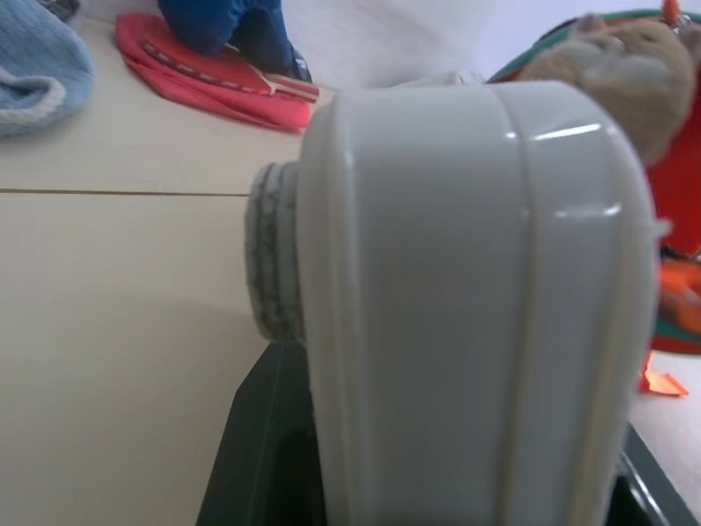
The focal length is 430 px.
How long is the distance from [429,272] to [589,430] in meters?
0.030

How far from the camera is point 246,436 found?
0.194 ft

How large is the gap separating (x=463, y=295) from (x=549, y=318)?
1.1 centimetres

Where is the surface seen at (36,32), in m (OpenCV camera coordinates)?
(-0.233, -0.172, 0.316)

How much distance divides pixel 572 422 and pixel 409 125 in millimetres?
43

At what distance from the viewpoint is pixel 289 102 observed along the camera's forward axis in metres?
0.510

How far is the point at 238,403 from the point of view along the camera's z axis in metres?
0.064

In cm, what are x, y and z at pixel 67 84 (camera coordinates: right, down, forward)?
(-21.0, -13.3, 31.6)

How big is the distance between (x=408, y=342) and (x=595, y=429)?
0.088 feet

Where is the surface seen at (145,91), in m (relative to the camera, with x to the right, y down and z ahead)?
(-0.191, -0.161, 0.397)

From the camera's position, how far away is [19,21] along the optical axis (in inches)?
12.20

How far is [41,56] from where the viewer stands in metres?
0.316

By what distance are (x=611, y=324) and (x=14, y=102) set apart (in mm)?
358

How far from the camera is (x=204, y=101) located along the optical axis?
0.428 m

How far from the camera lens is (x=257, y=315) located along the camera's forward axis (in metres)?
0.058

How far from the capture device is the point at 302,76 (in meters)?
0.602

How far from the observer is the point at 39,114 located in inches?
10.45
